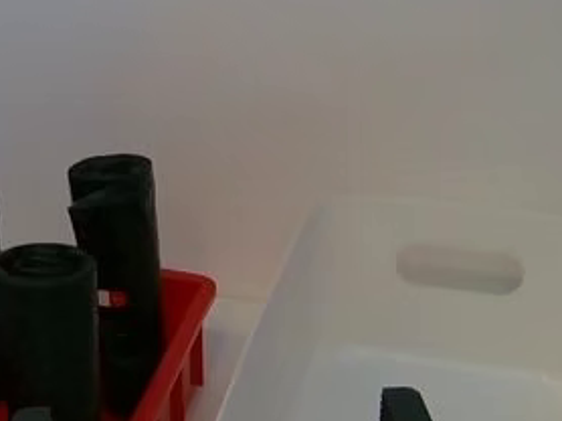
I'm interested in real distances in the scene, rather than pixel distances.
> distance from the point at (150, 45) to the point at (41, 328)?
around 28.3 centimeters
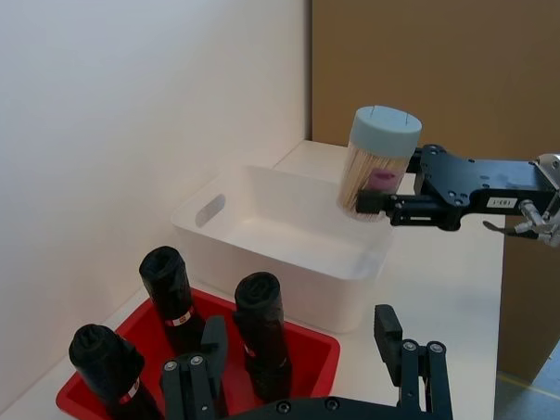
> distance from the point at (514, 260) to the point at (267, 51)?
around 76.7 centimeters
